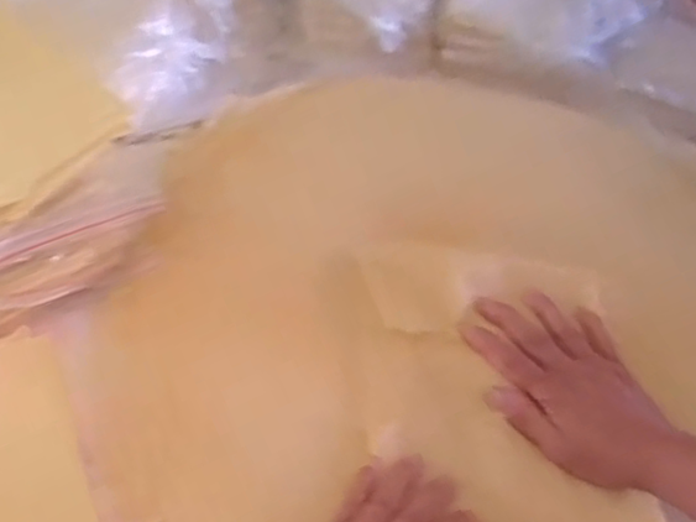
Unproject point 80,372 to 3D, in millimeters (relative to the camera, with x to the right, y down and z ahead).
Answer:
(-186, 78, 502)

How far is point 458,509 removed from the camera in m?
0.468

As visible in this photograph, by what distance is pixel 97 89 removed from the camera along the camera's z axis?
1.963 ft

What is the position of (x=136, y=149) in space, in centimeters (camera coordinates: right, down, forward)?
(-19.1, -10.0, 66.0)

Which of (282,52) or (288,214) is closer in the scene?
(288,214)

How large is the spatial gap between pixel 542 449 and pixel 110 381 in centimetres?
29.6

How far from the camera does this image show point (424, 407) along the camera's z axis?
0.518m

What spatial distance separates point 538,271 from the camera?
61.6cm

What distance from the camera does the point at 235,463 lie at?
0.468m

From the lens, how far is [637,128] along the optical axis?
0.759 m

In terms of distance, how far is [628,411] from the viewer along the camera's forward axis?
49.9 centimetres

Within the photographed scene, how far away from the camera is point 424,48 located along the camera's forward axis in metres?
0.785

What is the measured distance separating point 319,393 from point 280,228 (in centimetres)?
14.8

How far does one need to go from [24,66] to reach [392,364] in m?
0.368

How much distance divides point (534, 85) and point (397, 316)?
13.57 inches

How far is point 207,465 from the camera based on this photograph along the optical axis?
0.467m

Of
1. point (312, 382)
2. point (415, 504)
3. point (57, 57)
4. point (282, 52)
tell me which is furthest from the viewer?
point (282, 52)

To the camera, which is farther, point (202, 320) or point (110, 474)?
point (202, 320)

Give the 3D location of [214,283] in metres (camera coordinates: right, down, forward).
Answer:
(-0.099, 0.017, 0.540)

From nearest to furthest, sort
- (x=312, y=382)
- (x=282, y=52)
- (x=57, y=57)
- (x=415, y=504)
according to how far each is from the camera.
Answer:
(x=415, y=504) < (x=312, y=382) < (x=57, y=57) < (x=282, y=52)

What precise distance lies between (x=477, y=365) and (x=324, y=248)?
0.145 m

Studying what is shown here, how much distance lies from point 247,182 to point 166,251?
0.331 feet

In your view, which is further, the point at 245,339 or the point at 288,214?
the point at 288,214
